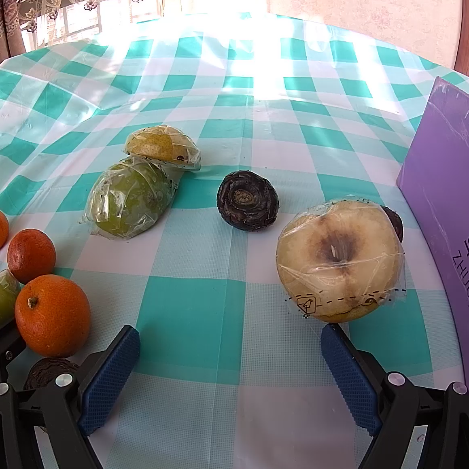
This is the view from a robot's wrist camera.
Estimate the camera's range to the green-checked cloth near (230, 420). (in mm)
95 mm

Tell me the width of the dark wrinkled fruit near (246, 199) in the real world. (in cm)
3.8 cm

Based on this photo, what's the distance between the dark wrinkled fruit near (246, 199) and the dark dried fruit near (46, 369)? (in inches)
5.7 in

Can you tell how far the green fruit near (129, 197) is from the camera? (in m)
0.144 m

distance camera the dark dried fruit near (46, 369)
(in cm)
8.4 cm

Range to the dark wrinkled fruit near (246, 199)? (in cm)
14.7 cm

